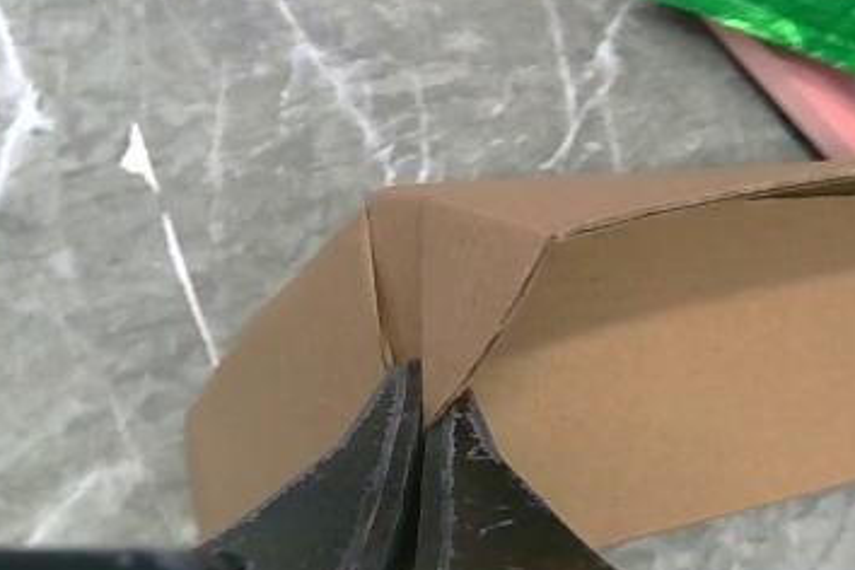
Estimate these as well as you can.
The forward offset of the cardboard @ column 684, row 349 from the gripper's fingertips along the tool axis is 31 millimetres.
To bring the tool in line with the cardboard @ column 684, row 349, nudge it right.
